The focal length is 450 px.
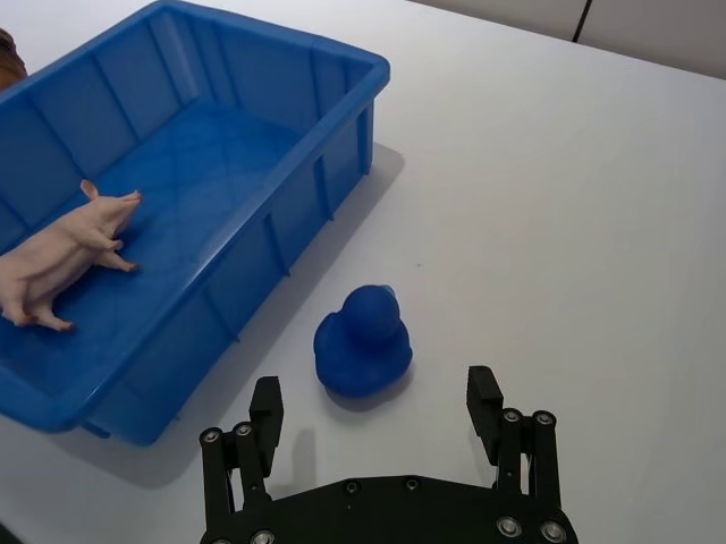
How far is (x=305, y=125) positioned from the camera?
1.046 ft

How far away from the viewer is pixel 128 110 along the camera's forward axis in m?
0.30

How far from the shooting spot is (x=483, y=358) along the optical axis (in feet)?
0.75

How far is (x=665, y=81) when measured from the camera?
36.8 cm

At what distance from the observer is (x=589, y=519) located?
0.617 feet

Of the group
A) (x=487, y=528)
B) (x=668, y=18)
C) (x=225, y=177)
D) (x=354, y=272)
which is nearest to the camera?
(x=487, y=528)

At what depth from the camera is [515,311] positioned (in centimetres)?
24.6

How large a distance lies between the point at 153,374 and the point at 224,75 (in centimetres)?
23.1

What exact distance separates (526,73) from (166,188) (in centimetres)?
30.5

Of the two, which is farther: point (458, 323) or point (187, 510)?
point (458, 323)

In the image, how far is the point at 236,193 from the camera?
294 millimetres

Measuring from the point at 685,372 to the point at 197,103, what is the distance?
368 millimetres

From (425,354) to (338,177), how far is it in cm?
11.7

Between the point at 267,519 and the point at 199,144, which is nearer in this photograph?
the point at 267,519

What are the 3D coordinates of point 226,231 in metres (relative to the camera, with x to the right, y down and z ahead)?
(-0.056, -0.017, 0.187)

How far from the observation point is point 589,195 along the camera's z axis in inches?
11.68

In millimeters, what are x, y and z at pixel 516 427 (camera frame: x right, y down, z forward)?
(51, 50, 144)

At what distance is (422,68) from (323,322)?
0.881ft

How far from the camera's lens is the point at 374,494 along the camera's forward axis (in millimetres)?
109

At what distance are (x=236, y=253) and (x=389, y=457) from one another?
0.12 meters

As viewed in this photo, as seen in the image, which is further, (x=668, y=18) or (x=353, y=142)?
(x=668, y=18)

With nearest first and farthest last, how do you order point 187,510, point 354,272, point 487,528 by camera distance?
point 487,528
point 187,510
point 354,272

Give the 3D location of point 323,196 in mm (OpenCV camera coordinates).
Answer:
(-21, -44, 261)
